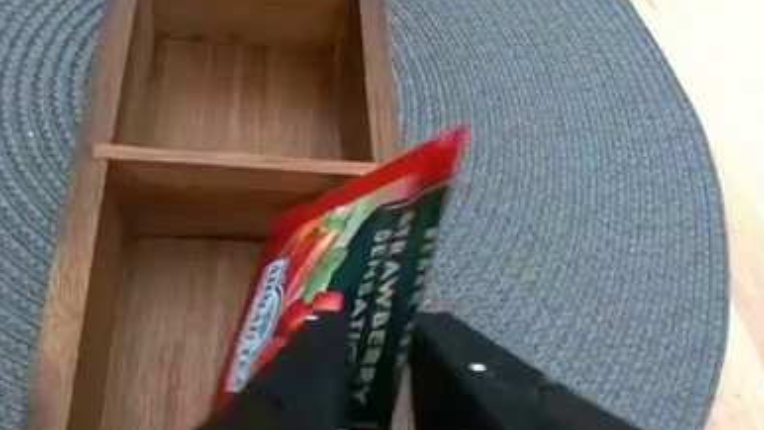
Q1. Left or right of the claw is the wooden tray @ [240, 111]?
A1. Left, that's it.

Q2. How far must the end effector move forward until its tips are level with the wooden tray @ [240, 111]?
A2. That'd be 4.5 inches.

